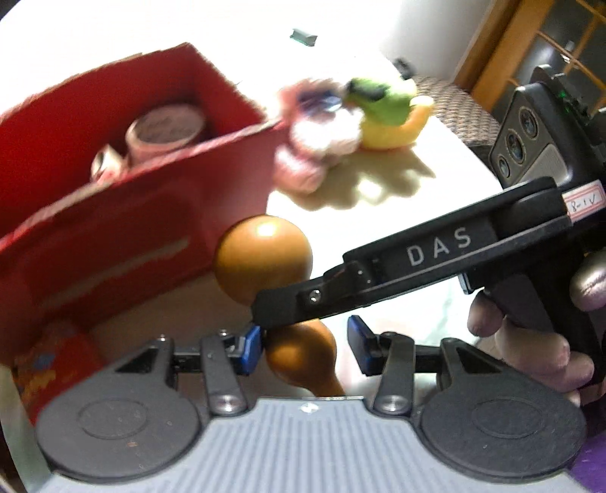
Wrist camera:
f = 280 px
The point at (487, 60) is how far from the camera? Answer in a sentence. Seen from the camera, the point at (487, 60) lies at a depth of 1041 mm.
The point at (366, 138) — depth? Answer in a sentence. The z-distance from the camera to the point at (366, 138) is 335 mm.
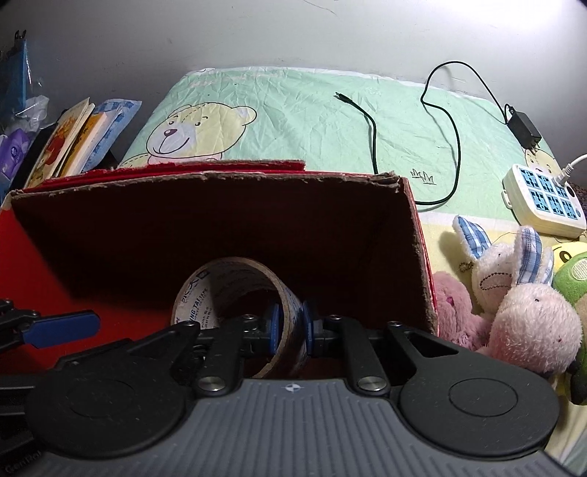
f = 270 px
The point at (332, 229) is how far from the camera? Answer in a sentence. Seen from the camera, the point at (332, 229) lies at a depth of 149 mm.
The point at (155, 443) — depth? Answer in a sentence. The z-distance from the camera to the point at (155, 443) is 34 mm.
